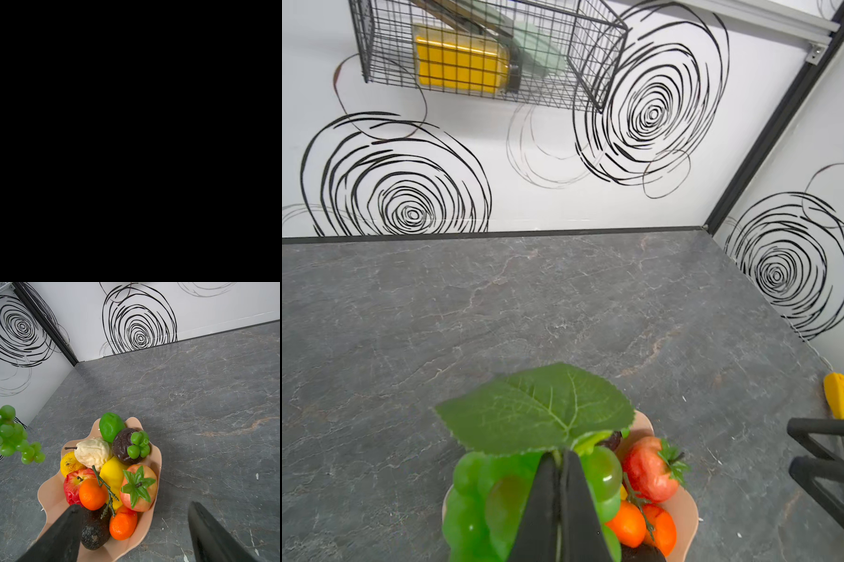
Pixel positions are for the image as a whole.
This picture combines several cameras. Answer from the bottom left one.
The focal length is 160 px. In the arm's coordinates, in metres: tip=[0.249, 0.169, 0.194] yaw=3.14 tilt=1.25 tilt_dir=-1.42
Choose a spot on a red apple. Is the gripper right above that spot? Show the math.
Red apple: at (73, 485)
Spot straight below the gripper: (189, 546)
Error right in the picture ≈ -0.165 m
Error up in the picture ≈ 0.082 m
Picture right, in the arm's axes = (cos(yaw), sin(yaw)) = (cos(3.14), sin(3.14)) = (-1.000, 0.002)
Picture up, in the arm's axes = (-sin(yaw), cos(yaw)) = (-0.002, -1.000)
Move = error right × picture right + error up × picture up = -0.165 × (-1.000, 0.002) + 0.082 × (-0.002, -1.000) = (0.165, -0.082) m
Target = tip + move = (0.249, 0.169) + (0.165, -0.082) = (0.414, 0.087) m
Distance to move = √(0.165² + (-0.082)²) = 0.184 m
Lined up (within 0.02 m)? 0.184 ≥ 0.02, so no
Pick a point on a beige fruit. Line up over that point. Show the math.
Beige fruit: at (93, 451)
Spot straight below the gripper: (189, 546)
Error right in the picture ≈ -0.126 m
Error up in the picture ≈ 0.131 m
Picture right, in the arm's axes = (cos(yaw), sin(yaw)) = (cos(3.14), sin(3.14)) = (-1.000, 0.002)
Picture up, in the arm's axes = (-sin(yaw), cos(yaw)) = (-0.002, -1.000)
Move = error right × picture right + error up × picture up = -0.126 × (-1.000, 0.002) + 0.131 × (-0.002, -1.000) = (0.126, -0.131) m
Target = tip + move = (0.249, 0.169) + (0.126, -0.131) = (0.375, 0.038) m
Distance to move = √(0.126² + (-0.131)²) = 0.182 m
Lined up to begin with (within 0.02 m)? 0.182 ≥ 0.02, so no
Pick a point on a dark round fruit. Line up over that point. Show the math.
Dark round fruit: at (124, 446)
Spot straight below the gripper: (189, 546)
Error right in the picture ≈ -0.059 m
Error up in the picture ≈ 0.117 m
Picture right, in the arm's axes = (cos(yaw), sin(yaw)) = (cos(3.14), sin(3.14)) = (-1.000, 0.002)
Picture up, in the arm's axes = (-sin(yaw), cos(yaw)) = (-0.002, -1.000)
Move = error right × picture right + error up × picture up = -0.059 × (-1.000, 0.002) + 0.117 × (-0.002, -1.000) = (0.059, -0.117) m
Target = tip + move = (0.249, 0.169) + (0.059, -0.117) = (0.308, 0.052) m
Distance to move = √(0.059² + (-0.117)²) = 0.131 m
Lined up to begin with (within 0.02 m)? 0.131 ≥ 0.02, so no
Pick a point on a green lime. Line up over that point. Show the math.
Green lime: at (110, 426)
Spot straight below the gripper: (189, 546)
Error right in the picture ≈ -0.089 m
Error up in the picture ≈ 0.169 m
Picture right, in the arm's axes = (cos(yaw), sin(yaw)) = (cos(3.14), sin(3.14)) = (-1.000, 0.002)
Picture up, in the arm's axes = (-sin(yaw), cos(yaw)) = (-0.002, -1.000)
Move = error right × picture right + error up × picture up = -0.089 × (-1.000, 0.002) + 0.169 × (-0.002, -1.000) = (0.089, -0.169) m
Target = tip + move = (0.249, 0.169) + (0.089, -0.169) = (0.338, 0.000) m
Distance to move = √(0.089² + (-0.169)²) = 0.191 m
Lined up to begin with (within 0.02 m)? 0.191 ≥ 0.02, so no
